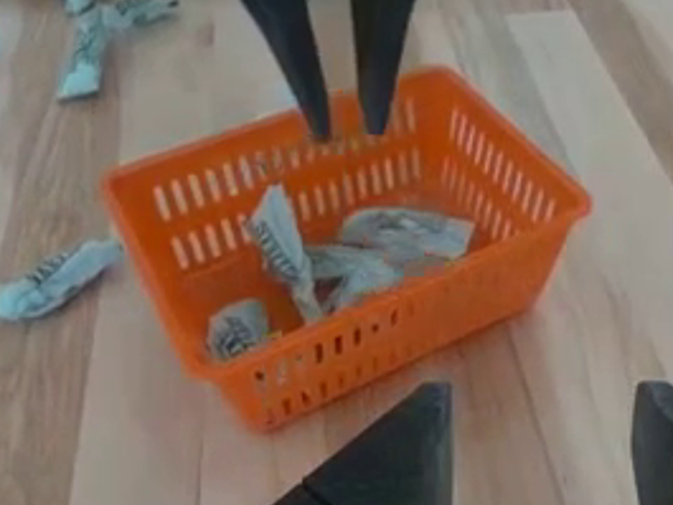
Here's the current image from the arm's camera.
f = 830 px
### Which is nearer to the camera, would you say: the orange bin at (417, 328) or pixel (69, 285)?
the orange bin at (417, 328)

### Please report the distance between the lens and pixel (125, 465).
roughly 0.300 m

### Is pixel (341, 168) further away from the camera than pixel (407, 351)? True or false?
true

### Is pixel (577, 120) nearer the camera than pixel (41, 39), or is it the reverse?
pixel (577, 120)

### Let me know the depth of pixel (323, 19).
roughly 0.512 m

